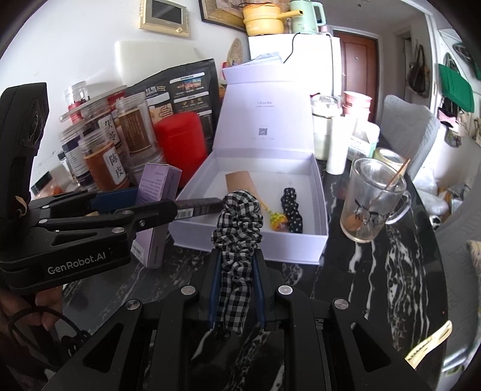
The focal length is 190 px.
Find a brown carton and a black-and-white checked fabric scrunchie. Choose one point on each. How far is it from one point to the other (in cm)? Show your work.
Brown carton: pixel (240, 182), depth ≈ 32.2 cm
Black-and-white checked fabric scrunchie: pixel (237, 229), depth ≈ 11.9 cm
Difference across the image ≈ 5.6 cm
Depth difference = 32.2 − 11.9 = 20.3 cm
Distance = √(difference across the image² + depth difference²) = √(5.6² + 20.3²) = 21.1 cm
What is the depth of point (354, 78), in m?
2.37
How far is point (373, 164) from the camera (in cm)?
21.6
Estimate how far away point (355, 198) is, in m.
0.21
